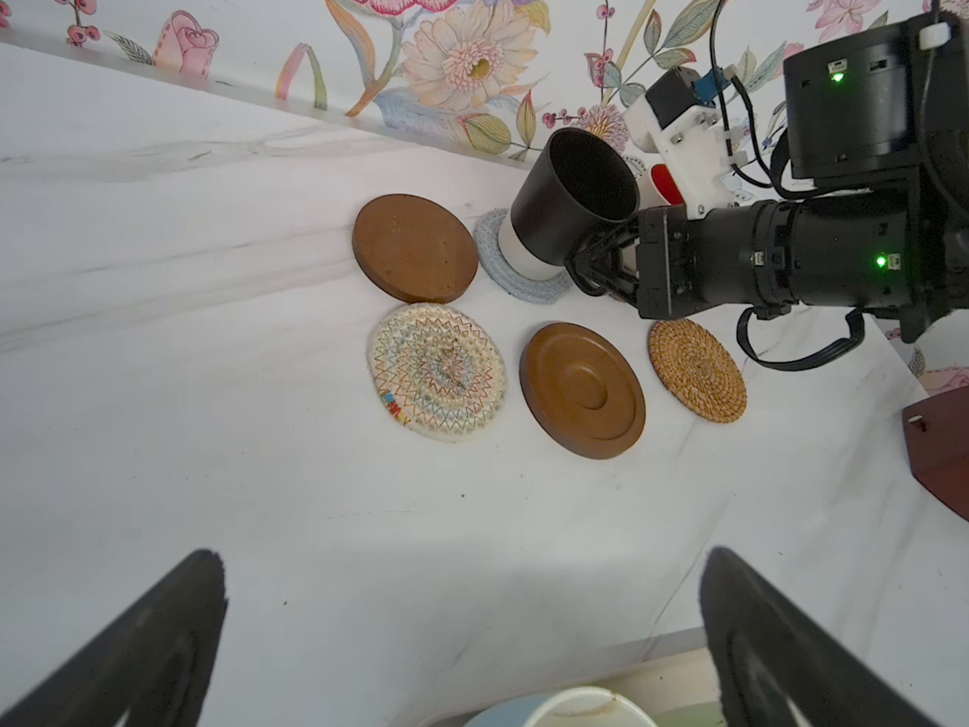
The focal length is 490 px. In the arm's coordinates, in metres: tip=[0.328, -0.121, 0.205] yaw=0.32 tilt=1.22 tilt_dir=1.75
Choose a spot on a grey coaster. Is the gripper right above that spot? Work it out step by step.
Grey coaster: pixel (536, 291)
Spot straight below the gripper: (315, 689)
Gap right in the image ≈ 0.140 m
Gap up in the image ≈ 0.274 m
Image right, in the arm's axes = (cos(yaw), sin(yaw)) = (cos(0.32), sin(0.32)) = (0.949, 0.315)
Image up, in the arm's axes = (-sin(yaw), cos(yaw)) = (-0.315, 0.949)
Move = gap right × image right + gap up × image up = 0.140 × (0.949, 0.315) + 0.274 × (-0.315, 0.949) = (0.047, 0.304) m
Goal = tip + move = (0.328, -0.121) + (0.047, 0.304) = (0.375, 0.183) m
Length of the move = √(0.047² + 0.304²) = 0.308 m
Lined up (within 0.02 m)? 0.308 ≥ 0.02, so no
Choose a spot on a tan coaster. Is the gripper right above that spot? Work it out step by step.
Tan coaster: pixel (697, 370)
Spot straight below the gripper: (315, 689)
Gap right in the image ≈ 0.307 m
Gap up in the image ≈ 0.235 m
Image right, in the arm's axes = (cos(yaw), sin(yaw)) = (cos(0.32), sin(0.32)) = (0.949, 0.315)
Image up, in the arm's axes = (-sin(yaw), cos(yaw)) = (-0.315, 0.949)
Move = gap right × image right + gap up × image up = 0.307 × (0.949, 0.315) + 0.235 × (-0.315, 0.949) = (0.217, 0.320) m
Goal = tip + move = (0.328, -0.121) + (0.217, 0.320) = (0.545, 0.199) m
Length of the move = √(0.217² + 0.320²) = 0.387 m
Lined up (within 0.02 m)? 0.387 ≥ 0.02, so no
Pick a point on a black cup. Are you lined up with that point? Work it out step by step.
Black cup: pixel (599, 187)
Spot straight below the gripper: (315, 689)
Gap right in the image ≈ 0.164 m
Gap up in the image ≈ 0.324 m
Image right, in the arm's axes = (cos(yaw), sin(yaw)) = (cos(0.32), sin(0.32)) = (0.949, 0.315)
Image up, in the arm's axes = (-sin(yaw), cos(yaw)) = (-0.315, 0.949)
Move = gap right × image right + gap up × image up = 0.164 × (0.949, 0.315) + 0.324 × (-0.315, 0.949) = (0.054, 0.359) m
Goal = tip + move = (0.328, -0.121) + (0.054, 0.359) = (0.382, 0.238) m
Length of the move = √(0.054² + 0.359²) = 0.363 m
Lined up (within 0.02 m)? 0.363 ≥ 0.02, so no
